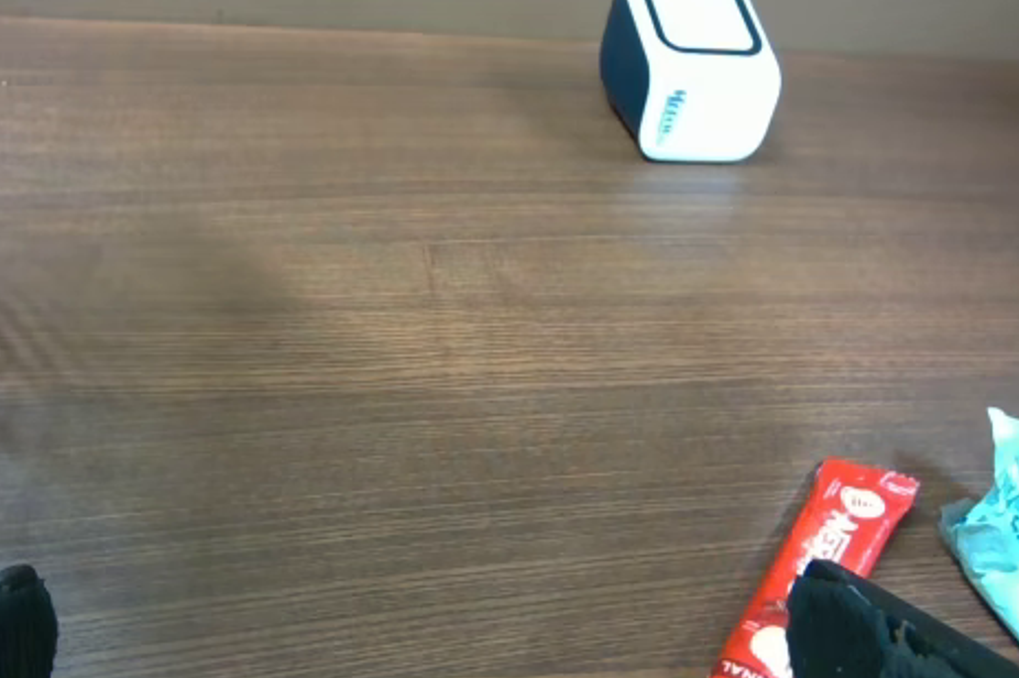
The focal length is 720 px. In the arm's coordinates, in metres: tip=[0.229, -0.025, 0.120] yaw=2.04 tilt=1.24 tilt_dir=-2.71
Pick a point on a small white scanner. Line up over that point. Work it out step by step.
Small white scanner: at (689, 67)
Spot straight below the gripper: below the picture
Error right in the picture ≈ 0.168 m
Error up in the picture ≈ 0.384 m
Picture right, in the arm's axes = (cos(yaw), sin(yaw)) = (cos(2.04), sin(2.04)) = (-0.452, 0.892)
Picture up, in the arm's axes = (-sin(yaw), cos(yaw)) = (-0.892, -0.452)
Move = error right × picture right + error up × picture up = 0.168 × (-0.452, 0.892) + 0.384 × (-0.892, -0.452) = (-0.418, -0.024) m
New position = tip + move = (0.229, -0.025) + (-0.418, -0.024) = (-0.189, -0.049) m
Length of the move = √((-0.418)² + (-0.024)²) = 0.419 m
Already lined up (within 0.02 m)? 0.419 ≥ 0.02, so no
